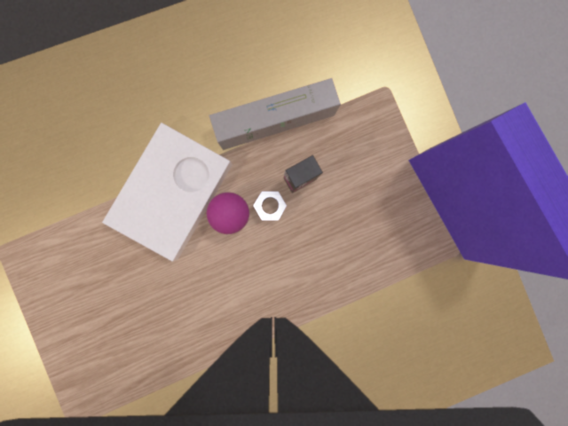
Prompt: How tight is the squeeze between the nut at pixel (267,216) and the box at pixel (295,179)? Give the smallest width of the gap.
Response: About 17 millimetres.

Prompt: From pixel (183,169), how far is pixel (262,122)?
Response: About 127 millimetres.

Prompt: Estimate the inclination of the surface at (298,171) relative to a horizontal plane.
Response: About 0 degrees.

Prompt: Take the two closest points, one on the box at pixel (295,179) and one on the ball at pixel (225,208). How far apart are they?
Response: About 62 millimetres.

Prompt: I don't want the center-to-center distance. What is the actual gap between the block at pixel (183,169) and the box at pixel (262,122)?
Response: About 11 millimetres.

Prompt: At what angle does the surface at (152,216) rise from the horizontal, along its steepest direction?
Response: About 0 degrees.

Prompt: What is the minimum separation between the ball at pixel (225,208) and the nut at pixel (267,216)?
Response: About 8 millimetres.

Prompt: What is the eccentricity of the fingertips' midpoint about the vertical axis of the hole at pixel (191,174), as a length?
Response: About 160 millimetres.

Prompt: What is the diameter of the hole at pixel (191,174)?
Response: About 48 millimetres.

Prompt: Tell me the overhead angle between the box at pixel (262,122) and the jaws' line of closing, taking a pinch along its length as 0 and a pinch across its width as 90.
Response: About 18 degrees.

